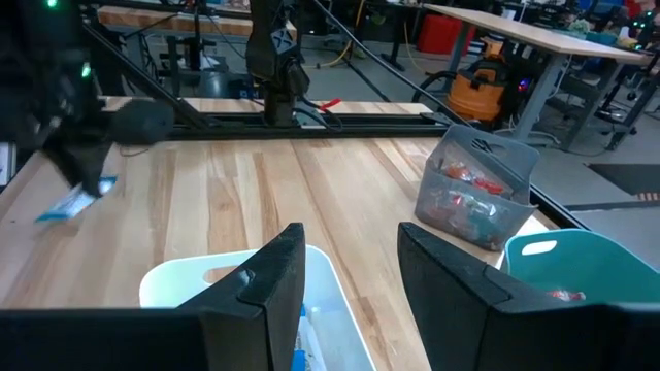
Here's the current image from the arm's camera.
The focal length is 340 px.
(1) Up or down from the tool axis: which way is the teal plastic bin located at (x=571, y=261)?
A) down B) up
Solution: A
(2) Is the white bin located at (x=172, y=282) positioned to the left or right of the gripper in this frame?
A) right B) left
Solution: B
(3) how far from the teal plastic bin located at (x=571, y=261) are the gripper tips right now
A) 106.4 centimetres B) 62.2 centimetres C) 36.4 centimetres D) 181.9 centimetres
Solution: C
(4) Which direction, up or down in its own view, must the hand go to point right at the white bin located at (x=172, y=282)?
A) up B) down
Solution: B
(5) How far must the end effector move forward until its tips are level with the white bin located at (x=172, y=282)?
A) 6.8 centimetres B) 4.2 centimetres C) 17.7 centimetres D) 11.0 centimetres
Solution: D
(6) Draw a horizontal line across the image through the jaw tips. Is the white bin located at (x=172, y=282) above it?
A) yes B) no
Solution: B
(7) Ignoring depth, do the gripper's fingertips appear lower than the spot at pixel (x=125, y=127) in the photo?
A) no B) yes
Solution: B
